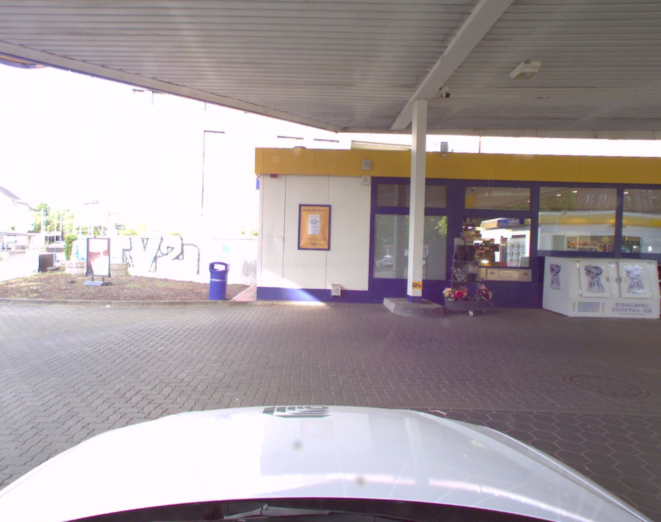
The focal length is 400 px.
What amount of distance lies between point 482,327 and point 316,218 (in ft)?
13.6

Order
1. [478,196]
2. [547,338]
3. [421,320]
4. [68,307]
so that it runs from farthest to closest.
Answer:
1. [478,196]
2. [68,307]
3. [421,320]
4. [547,338]

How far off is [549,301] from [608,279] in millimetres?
1149

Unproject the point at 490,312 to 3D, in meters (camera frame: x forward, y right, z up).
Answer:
(8.95, 3.35, -1.07)

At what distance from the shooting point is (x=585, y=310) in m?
8.86

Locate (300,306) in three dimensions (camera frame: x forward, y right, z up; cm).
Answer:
(904, -72, -99)

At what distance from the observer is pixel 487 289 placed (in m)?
9.71

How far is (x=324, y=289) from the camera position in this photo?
9.43 metres

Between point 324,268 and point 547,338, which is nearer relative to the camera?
point 547,338

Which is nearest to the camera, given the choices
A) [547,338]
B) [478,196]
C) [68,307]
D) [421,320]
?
[547,338]

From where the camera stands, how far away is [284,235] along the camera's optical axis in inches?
366

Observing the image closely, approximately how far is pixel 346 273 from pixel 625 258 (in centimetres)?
595

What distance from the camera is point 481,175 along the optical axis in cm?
953

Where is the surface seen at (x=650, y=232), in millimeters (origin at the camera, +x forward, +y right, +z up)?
(13912, 10086, 914)

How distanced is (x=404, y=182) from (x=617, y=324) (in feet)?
16.2

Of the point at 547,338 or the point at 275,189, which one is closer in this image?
the point at 547,338

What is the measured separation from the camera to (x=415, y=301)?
8637mm

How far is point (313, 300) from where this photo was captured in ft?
30.9

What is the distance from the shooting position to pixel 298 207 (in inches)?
366

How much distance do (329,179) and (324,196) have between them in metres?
0.40

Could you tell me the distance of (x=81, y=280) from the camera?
48.0ft

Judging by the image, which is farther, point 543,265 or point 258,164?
point 543,265

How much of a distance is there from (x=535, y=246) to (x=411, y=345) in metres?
5.22
